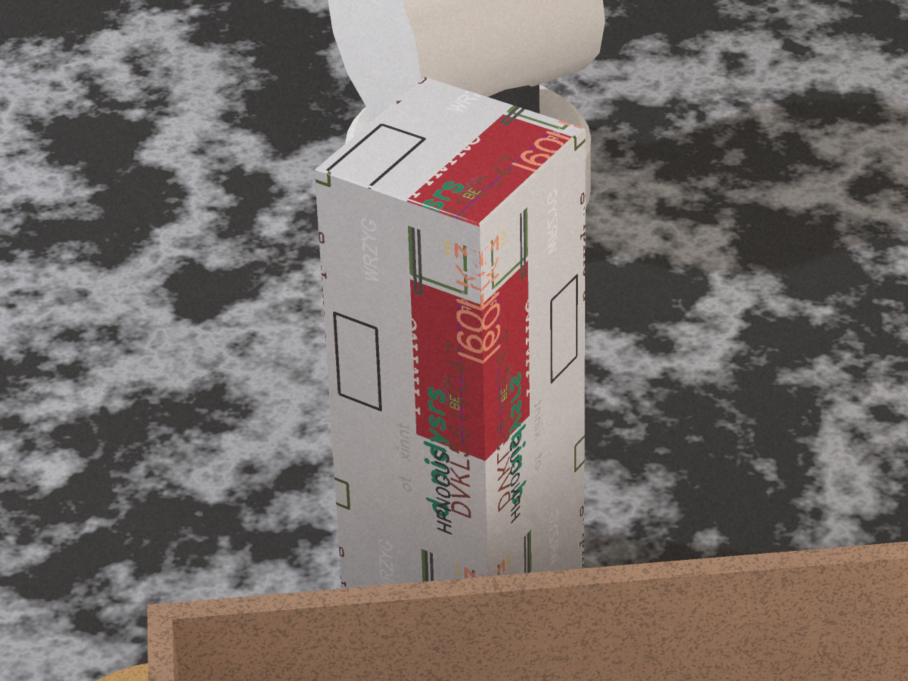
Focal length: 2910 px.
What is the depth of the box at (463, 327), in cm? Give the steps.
Physical span ≈ 9.6 cm
Edges: (326, 336), (584, 320)
Span in pixels = √((584 − 326)² + (336 − 320)²) = 258 px
Distance = focal length × physical span ÷ span in pixels = 2910 × 9.6 ÷ 258 = 108.3 cm
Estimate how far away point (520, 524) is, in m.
1.080
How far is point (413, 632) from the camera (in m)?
0.965
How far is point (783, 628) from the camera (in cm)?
98.0
